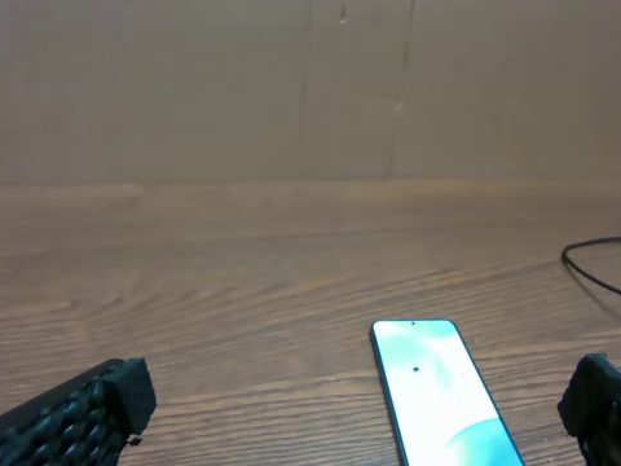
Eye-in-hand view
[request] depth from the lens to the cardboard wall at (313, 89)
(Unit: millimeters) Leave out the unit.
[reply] 581
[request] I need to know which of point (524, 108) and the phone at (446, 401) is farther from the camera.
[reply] point (524, 108)
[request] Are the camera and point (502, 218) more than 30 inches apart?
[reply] No.
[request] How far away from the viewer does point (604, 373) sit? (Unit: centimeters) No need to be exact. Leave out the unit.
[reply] 8
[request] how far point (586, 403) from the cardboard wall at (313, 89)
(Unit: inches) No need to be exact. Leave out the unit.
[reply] 22
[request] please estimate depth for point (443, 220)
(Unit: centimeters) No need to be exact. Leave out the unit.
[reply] 55
